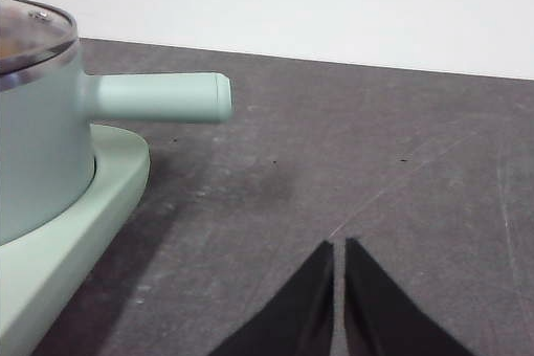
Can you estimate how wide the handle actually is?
2.9 cm
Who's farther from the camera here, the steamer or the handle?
the handle
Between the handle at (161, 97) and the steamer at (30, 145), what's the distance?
7.1 cm
